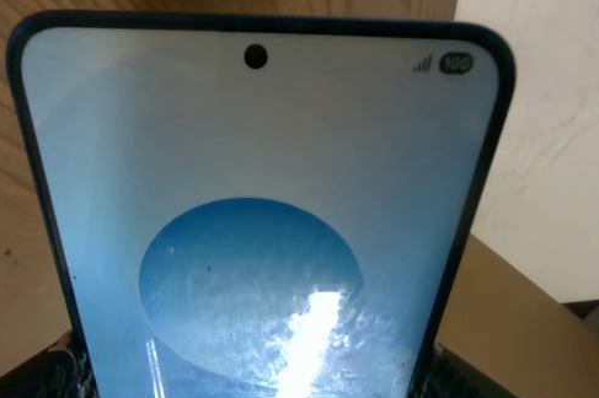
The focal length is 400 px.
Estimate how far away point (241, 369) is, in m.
0.086
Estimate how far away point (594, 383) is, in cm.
74.8
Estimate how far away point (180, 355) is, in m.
0.085
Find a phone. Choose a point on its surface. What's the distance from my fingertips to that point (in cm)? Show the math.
Where the fingertips would meet: pixel (252, 361), depth ≈ 9.5 cm
Phone: pixel (260, 148), depth ≈ 6.5 cm
Ahead = object depth - fingertip depth = 6.5 - 9.5 = -3.0 cm
Right of the fingertips ≈ 0.2 cm
Down from the fingertips ≈ -4.5 cm
Total distance = √(ahead² + right² + down²) = √((-3.0)² + 0.2² + (-4.5)²) = 5.4 cm
